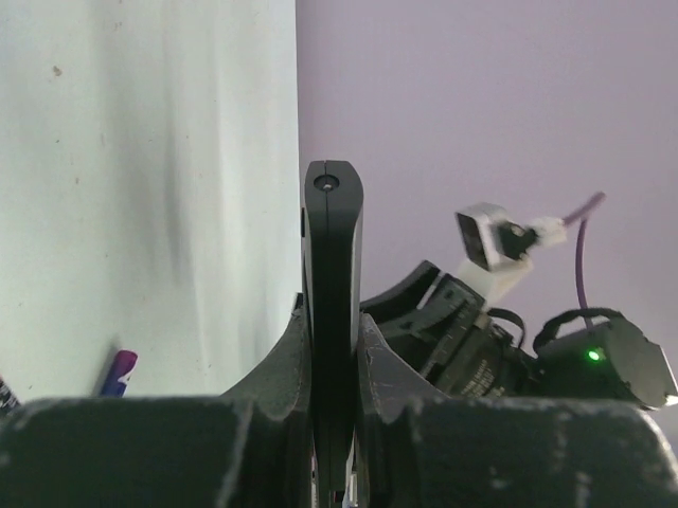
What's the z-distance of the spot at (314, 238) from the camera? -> About 0.091 metres.
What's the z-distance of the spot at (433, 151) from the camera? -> About 0.754 metres.
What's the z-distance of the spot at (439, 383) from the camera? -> About 0.275 metres.
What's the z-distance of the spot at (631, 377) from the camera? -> About 0.251 metres.
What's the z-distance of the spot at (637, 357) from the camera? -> About 0.262 metres.
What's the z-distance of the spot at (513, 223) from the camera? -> About 0.276 metres.
